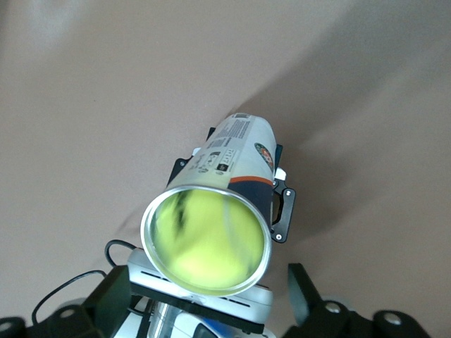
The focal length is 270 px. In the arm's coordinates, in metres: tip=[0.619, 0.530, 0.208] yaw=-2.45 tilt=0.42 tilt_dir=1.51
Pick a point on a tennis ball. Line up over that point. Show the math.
Tennis ball: at (207, 239)
Going straight down, the gripper lands at: (213, 259)
Gap right in the picture ≈ -0.005 m
Gap up in the picture ≈ 0.012 m
Picture right, in the arm's axes = (cos(yaw), sin(yaw)) = (cos(-2.45), sin(-2.45)) = (-0.770, -0.638)
Picture up, in the arm's axes = (-sin(yaw), cos(yaw)) = (0.638, -0.770)
Move = gap right × picture right + gap up × picture up = -0.005 × (-0.770, -0.638) + 0.012 × (0.638, -0.770) = (0.012, -0.006) m
New position = tip + move = (0.619, 0.530) + (0.012, -0.006) = (0.631, 0.524) m
Length of the move = √(0.012² + (-0.006)²) = 0.013 m
Lined up already (within 0.02 m)? 0.013 < 0.02, so yes
